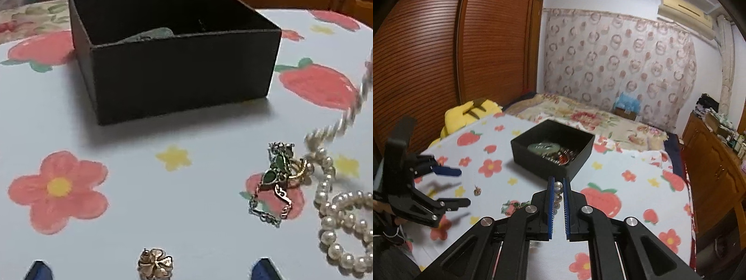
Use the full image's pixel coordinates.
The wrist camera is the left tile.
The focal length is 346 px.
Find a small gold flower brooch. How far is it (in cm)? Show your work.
Location: (155, 265)
Edges: (137, 266), (173, 266)
Apparent size = 173 - 137 = 36 px
Physical size ≈ 1.6 cm
Depth = focal length * physical size / apparent size = 346 * 1.6 / 36 = 15.4 cm
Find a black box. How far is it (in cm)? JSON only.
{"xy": [176, 49], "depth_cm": 19.2}
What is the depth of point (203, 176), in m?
0.190
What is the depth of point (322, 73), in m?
0.280
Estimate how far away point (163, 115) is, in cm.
22.7
